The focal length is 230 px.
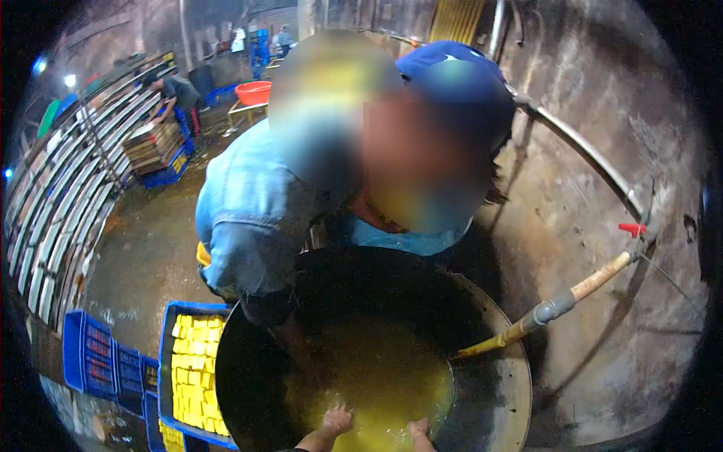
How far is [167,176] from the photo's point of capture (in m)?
2.04

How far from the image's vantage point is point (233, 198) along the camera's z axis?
22.7 cm

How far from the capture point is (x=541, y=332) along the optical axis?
1.656 ft

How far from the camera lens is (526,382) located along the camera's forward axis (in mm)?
286

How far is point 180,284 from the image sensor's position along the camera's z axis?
1442mm

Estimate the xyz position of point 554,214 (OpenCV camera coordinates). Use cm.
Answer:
(65.6, -4.5, 58.4)

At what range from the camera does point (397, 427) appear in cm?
50.7

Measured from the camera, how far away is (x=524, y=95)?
59.0 cm

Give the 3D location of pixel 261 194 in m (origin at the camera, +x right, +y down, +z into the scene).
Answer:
(-0.105, -0.036, 0.229)

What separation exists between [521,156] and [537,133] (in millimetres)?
124

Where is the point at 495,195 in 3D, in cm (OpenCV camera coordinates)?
(17.1, -4.2, 25.7)

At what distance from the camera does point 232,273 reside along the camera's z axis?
25.3 centimetres

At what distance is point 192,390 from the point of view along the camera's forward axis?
0.48 meters
